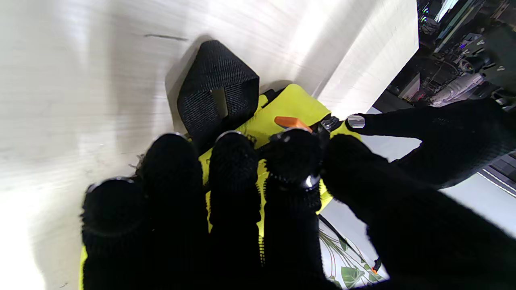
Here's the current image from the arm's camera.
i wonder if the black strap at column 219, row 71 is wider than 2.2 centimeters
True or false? true
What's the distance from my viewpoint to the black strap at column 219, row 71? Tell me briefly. Along the camera's viewing axis, the black strap at column 219, row 71 is 4.7 inches out.
